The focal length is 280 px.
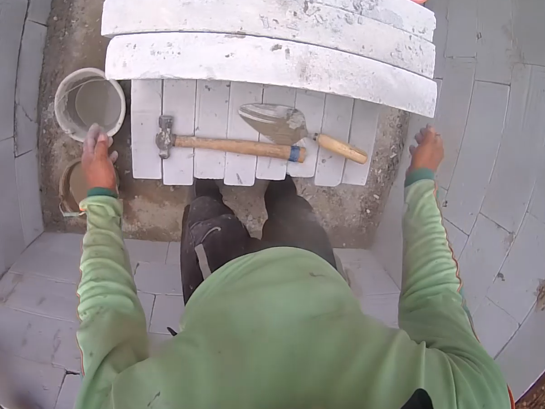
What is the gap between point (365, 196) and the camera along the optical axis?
4.700 feet

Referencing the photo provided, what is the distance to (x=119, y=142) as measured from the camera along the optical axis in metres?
1.097

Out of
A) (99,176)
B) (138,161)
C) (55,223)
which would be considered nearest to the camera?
(99,176)

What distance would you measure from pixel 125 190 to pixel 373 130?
107.0 cm

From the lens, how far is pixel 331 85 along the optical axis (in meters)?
0.422

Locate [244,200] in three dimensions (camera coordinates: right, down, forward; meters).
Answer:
(-0.131, -0.021, 1.297)

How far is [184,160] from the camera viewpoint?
635mm

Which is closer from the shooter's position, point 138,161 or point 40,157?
point 138,161

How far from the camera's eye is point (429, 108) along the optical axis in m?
0.468

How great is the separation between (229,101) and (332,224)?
1035 millimetres

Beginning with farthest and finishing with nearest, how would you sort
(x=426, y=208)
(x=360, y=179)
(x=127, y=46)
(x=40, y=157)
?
(x=40, y=157), (x=360, y=179), (x=426, y=208), (x=127, y=46)

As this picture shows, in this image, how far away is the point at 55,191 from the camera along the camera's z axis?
3.439 feet

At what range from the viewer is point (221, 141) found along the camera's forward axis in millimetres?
595

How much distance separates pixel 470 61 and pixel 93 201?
1436 mm

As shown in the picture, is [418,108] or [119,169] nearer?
[418,108]

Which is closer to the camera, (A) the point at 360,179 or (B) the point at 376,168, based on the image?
(A) the point at 360,179

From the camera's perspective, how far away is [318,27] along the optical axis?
0.381 metres

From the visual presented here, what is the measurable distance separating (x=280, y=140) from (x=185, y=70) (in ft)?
1.038

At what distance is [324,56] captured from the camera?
15.74 inches

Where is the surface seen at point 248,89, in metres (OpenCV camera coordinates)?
(-0.049, -0.259, 0.593)

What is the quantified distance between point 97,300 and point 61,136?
42.39 inches

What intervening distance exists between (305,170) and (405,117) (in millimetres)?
971

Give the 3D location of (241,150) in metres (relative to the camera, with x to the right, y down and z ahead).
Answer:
(-0.067, -0.119, 0.610)
